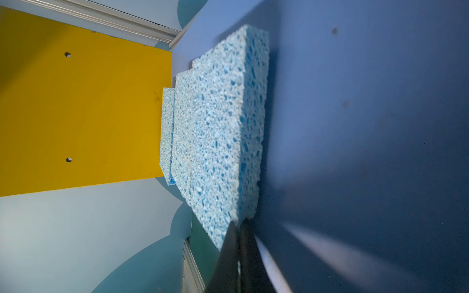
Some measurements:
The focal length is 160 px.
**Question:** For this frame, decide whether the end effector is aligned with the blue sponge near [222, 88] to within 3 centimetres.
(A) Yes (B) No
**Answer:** (B) No

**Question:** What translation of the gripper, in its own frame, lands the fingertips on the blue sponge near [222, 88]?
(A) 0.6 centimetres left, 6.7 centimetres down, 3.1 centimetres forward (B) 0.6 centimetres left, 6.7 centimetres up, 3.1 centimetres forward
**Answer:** (B) 0.6 centimetres left, 6.7 centimetres up, 3.1 centimetres forward

